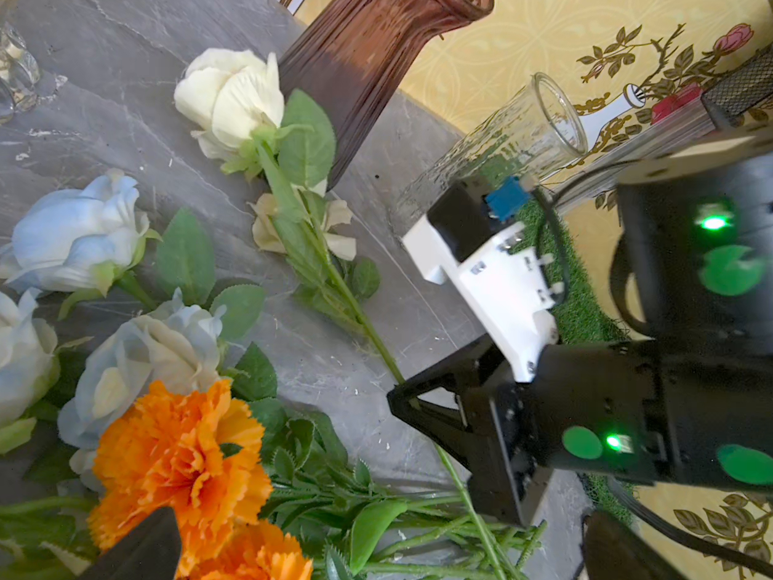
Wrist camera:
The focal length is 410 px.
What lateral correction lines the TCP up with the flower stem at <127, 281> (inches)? 6.0in left or so.
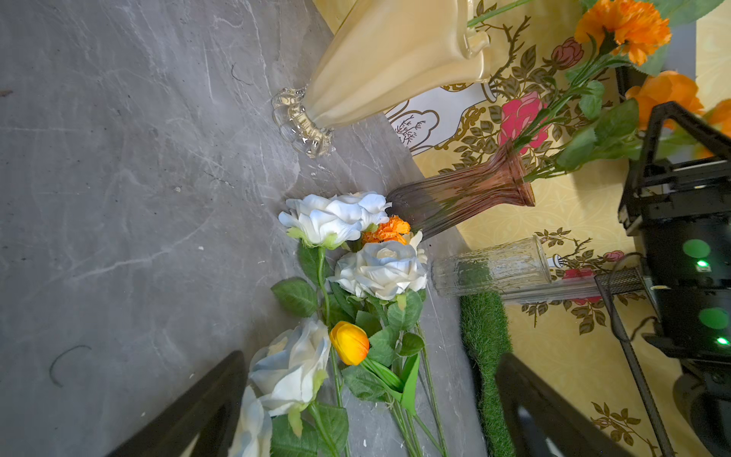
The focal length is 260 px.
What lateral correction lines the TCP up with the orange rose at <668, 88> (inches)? 13.8in right or so.
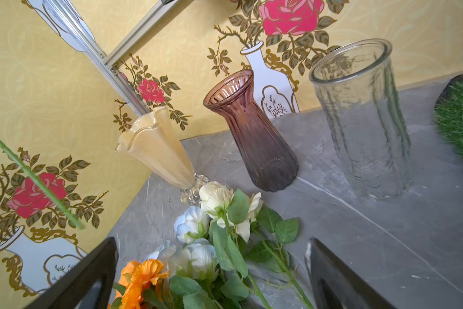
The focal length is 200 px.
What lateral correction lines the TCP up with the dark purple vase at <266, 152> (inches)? 4.1in right or so.
